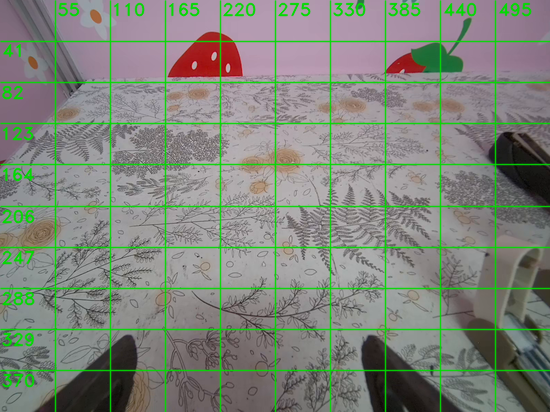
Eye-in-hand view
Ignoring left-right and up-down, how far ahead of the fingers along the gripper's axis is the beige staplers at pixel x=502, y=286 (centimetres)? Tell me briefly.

Around 4.6 cm to go.

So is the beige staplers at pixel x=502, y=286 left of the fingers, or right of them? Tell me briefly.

Easy: right.

